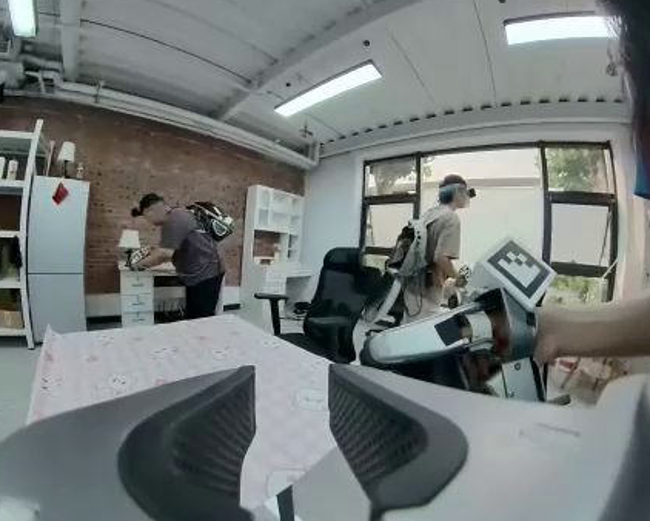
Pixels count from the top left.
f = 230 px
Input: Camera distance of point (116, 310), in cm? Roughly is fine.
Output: 202cm or so.
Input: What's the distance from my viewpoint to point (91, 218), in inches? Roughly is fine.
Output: That's 69in.
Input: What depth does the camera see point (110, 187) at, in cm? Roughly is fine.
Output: About 186cm from the camera.
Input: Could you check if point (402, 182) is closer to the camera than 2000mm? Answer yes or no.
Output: No.
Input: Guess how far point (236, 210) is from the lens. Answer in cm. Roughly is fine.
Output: The depth is 320cm.
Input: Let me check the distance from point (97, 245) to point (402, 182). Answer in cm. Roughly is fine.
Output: 414cm
